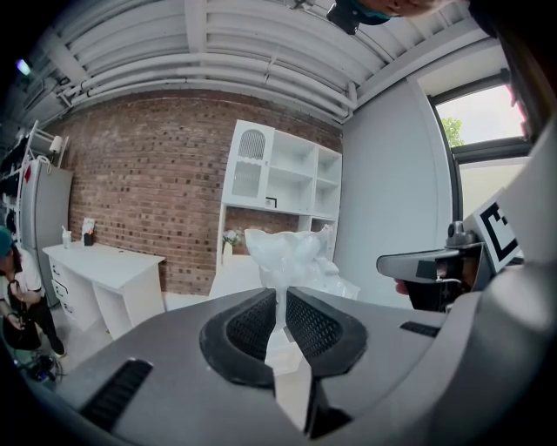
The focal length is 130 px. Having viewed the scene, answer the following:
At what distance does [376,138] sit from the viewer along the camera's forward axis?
3.419 ft

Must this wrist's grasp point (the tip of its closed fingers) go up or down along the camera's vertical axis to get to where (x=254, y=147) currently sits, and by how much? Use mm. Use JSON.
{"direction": "up", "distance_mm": 588}

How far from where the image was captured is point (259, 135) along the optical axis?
86.7cm

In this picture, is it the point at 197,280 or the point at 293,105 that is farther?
the point at 293,105

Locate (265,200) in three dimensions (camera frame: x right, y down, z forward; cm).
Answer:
(-10.5, -14.8, 90.8)

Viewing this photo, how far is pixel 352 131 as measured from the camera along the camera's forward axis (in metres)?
1.34

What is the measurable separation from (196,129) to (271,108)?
824 mm

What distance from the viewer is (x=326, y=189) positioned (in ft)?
4.25

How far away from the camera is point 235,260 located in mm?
1080

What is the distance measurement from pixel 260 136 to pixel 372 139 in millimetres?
1167

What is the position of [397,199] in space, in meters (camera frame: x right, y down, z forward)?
(0.990, -0.193, 0.887)

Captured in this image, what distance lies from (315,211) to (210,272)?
119.0 centimetres

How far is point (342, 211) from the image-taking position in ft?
4.85

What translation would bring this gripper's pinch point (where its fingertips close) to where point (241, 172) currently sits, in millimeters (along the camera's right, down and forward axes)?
(-271, -395, 738)

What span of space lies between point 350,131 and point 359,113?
258 millimetres

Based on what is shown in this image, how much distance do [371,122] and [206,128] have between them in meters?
1.72

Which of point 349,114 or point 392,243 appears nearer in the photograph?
point 392,243

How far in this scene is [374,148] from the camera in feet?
3.52

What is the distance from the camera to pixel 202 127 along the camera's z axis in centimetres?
97.9

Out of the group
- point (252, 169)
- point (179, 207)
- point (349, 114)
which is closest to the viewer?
point (252, 169)

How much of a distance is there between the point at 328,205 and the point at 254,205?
2.467ft

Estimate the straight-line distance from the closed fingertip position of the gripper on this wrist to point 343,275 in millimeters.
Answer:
1535

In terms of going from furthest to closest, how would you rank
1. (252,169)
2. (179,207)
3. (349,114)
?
(349,114) > (179,207) > (252,169)

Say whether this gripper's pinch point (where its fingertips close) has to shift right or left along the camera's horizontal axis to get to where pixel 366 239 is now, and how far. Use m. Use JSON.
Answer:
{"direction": "right", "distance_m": 0.842}

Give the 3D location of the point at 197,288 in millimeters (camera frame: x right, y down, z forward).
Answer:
(-779, 637, 1052)

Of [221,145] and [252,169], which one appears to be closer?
[252,169]

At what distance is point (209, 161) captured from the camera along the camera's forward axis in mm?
1035
